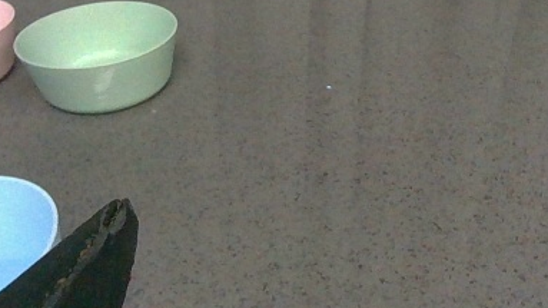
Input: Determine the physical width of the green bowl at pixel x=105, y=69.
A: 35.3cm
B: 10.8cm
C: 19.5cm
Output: B
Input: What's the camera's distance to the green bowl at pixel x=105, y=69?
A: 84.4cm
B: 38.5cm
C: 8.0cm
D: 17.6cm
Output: B
